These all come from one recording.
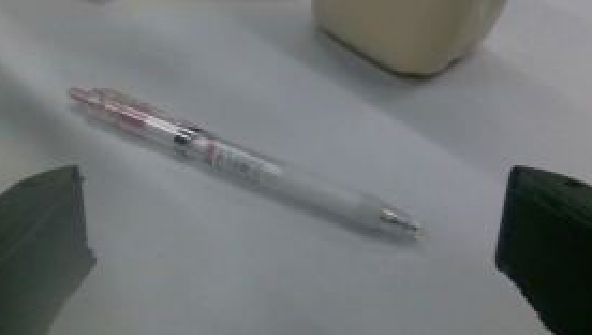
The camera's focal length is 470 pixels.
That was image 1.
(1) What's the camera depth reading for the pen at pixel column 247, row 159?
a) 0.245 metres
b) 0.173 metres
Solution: b) 0.173 metres
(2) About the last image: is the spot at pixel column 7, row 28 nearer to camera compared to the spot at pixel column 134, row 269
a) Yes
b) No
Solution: b) No
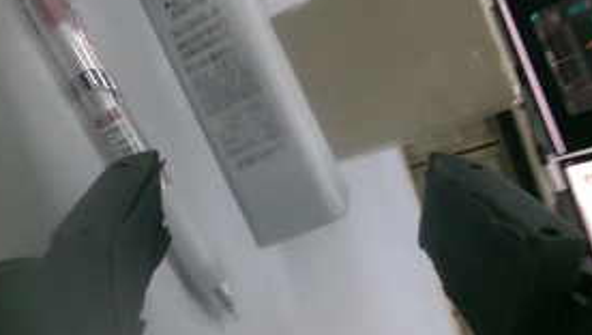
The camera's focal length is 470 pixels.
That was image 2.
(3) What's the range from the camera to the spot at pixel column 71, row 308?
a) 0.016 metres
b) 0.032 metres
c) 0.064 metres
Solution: c) 0.064 metres
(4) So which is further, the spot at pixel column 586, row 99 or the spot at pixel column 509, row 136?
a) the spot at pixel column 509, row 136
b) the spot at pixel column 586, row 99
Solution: b) the spot at pixel column 586, row 99
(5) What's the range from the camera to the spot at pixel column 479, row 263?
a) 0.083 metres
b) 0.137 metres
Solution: a) 0.083 metres
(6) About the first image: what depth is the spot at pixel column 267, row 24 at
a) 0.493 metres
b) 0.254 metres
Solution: b) 0.254 metres
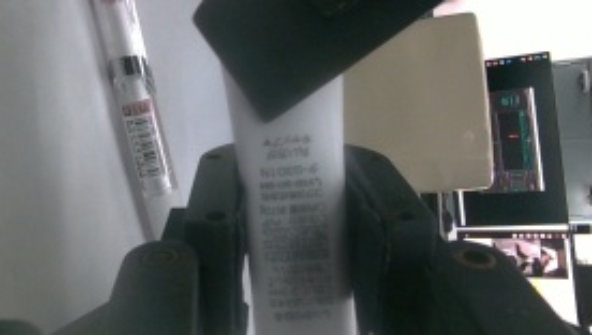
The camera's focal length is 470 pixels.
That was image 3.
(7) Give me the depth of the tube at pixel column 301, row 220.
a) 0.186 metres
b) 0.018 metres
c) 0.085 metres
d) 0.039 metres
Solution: c) 0.085 metres
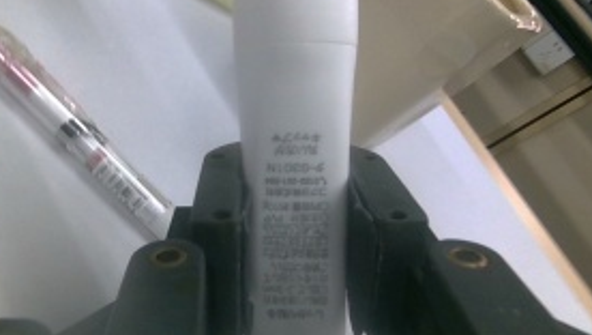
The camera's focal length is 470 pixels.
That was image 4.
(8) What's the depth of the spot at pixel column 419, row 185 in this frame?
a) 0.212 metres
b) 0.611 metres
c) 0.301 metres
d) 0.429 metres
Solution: c) 0.301 metres
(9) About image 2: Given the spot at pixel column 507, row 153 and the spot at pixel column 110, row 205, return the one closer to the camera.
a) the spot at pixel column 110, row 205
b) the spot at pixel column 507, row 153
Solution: a) the spot at pixel column 110, row 205
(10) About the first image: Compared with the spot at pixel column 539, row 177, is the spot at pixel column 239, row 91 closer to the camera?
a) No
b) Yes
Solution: a) No
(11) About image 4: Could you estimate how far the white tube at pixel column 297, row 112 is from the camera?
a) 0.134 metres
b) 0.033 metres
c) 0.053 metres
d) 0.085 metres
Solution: d) 0.085 metres
